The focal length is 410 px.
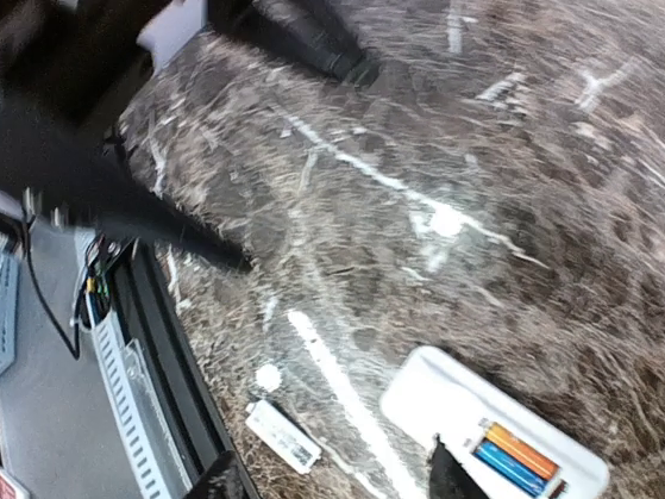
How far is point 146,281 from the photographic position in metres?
0.371

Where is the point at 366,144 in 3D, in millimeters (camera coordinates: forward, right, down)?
(301, 26, -79)

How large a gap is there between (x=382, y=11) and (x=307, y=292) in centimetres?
27.3

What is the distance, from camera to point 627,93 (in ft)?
0.709

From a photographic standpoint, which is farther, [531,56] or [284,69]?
[284,69]

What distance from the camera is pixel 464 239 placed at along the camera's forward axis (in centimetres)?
24.4

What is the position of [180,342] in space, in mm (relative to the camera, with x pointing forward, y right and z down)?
(326, -130, 79)

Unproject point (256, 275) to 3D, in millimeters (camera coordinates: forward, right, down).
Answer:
(310, -59, 20)

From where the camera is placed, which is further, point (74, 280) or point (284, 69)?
point (74, 280)

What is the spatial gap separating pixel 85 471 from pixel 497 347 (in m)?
0.423

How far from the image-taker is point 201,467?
10.91 inches

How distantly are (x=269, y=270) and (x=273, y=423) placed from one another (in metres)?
0.112

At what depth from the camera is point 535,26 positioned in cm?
26.4

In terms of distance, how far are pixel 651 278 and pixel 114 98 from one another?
0.275 metres

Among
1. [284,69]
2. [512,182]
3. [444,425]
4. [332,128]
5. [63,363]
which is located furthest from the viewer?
[63,363]

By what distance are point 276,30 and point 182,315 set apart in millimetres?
268

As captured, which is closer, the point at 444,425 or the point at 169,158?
the point at 444,425

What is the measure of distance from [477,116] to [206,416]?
0.991 feet

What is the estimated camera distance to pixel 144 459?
30.2 centimetres

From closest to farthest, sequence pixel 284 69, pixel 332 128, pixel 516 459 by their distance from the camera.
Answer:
1. pixel 516 459
2. pixel 332 128
3. pixel 284 69

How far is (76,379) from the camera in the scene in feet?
1.260

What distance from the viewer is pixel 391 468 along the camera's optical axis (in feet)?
0.714

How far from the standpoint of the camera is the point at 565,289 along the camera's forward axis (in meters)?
0.205
